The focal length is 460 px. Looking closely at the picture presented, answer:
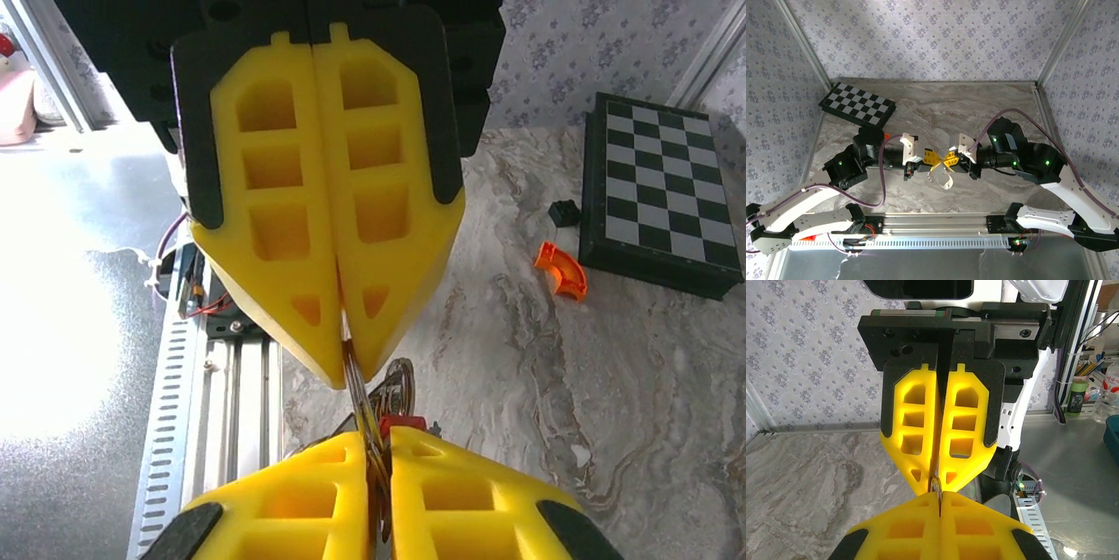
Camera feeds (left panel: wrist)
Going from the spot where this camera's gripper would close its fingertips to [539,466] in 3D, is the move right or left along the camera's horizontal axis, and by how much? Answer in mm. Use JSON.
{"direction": "right", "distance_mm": 159}

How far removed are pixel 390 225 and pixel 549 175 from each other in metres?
0.673

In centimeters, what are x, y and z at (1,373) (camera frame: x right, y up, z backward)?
(-38.9, -9.7, -47.0)

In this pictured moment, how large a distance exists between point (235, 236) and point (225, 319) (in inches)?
17.93

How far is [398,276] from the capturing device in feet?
0.273

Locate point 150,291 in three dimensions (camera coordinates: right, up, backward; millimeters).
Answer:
(-265, -14, -537)

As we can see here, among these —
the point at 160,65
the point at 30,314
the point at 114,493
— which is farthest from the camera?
the point at 30,314

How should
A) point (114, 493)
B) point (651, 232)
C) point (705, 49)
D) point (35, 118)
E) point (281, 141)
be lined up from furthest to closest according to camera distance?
point (705, 49)
point (35, 118)
point (651, 232)
point (114, 493)
point (281, 141)

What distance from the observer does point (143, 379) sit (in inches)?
18.68

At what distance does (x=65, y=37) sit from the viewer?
2.015 ft

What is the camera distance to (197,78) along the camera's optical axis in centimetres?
8.4

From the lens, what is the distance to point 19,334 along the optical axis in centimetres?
49.7

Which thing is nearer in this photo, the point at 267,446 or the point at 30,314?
the point at 267,446

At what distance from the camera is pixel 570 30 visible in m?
0.699

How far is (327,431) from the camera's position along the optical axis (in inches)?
17.70

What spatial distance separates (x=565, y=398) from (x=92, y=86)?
77.3 cm

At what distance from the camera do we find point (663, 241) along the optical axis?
0.567 meters

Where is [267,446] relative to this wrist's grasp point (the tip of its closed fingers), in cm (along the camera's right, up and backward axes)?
(-10.5, -12.5, -34.6)

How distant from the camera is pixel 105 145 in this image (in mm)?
687

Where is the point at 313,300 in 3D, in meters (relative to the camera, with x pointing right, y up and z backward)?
(-0.011, -0.004, -0.083)

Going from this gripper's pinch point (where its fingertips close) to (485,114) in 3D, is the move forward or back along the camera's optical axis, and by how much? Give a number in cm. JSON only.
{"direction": "forward", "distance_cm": 4.4}

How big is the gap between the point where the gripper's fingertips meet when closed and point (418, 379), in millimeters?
403

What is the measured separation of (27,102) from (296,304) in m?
0.841

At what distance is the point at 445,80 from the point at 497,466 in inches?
2.77

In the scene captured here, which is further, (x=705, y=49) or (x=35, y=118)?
(x=705, y=49)

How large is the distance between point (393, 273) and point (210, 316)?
471 mm

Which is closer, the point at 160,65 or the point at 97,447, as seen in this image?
the point at 160,65
